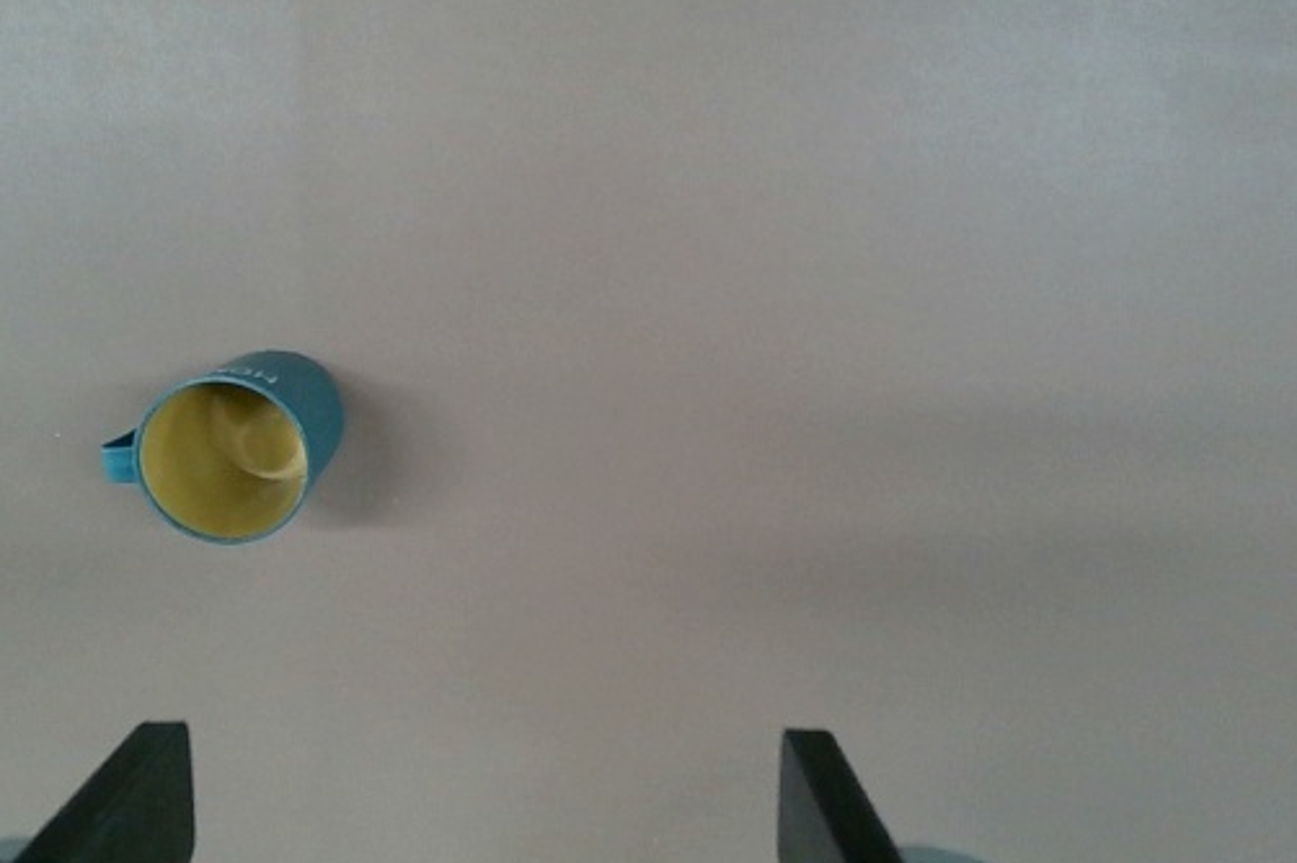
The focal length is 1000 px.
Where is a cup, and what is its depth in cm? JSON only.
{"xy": [231, 448], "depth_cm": 54.9}
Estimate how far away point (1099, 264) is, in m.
0.540
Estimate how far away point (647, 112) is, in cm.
52.2
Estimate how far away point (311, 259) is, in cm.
53.5
